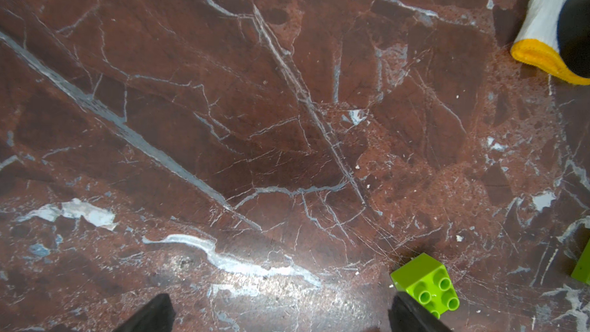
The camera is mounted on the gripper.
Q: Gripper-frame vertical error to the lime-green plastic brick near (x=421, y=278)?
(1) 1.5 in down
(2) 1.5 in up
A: 1
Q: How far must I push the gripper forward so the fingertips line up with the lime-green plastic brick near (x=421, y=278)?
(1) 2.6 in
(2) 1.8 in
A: 2
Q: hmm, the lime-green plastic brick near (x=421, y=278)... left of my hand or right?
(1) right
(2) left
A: 1
